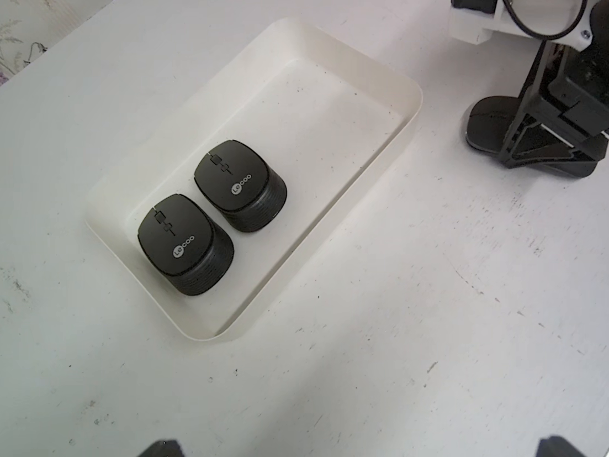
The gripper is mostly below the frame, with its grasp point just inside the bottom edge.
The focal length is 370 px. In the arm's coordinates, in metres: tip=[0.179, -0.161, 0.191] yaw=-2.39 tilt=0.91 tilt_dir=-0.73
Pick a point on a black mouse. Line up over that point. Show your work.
Black mouse: at (239, 182)
Spot straight below the gripper: (388, 438)
Error right in the picture ≈ -0.122 m
Error up in the picture ≈ 0.186 m
Picture right, in the arm's axes = (cos(yaw), sin(yaw)) = (cos(-2.39), sin(-2.39)) = (-0.731, -0.683)
Picture up, in the arm's axes = (-sin(yaw), cos(yaw)) = (0.683, -0.731)
Move = error right × picture right + error up × picture up = -0.122 × (-0.731, -0.683) + 0.186 × (0.683, -0.731) = (0.216, -0.053) m
New position = tip + move = (0.179, -0.161) + (0.216, -0.053) = (0.395, -0.214) m
Distance to move = √(0.216² + (-0.053)²) = 0.222 m
Lined up already (within 0.02 m)? 0.222 ≥ 0.02, so no
